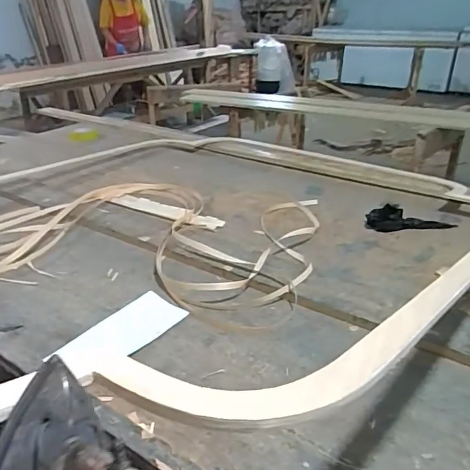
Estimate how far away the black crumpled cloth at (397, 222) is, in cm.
108.2
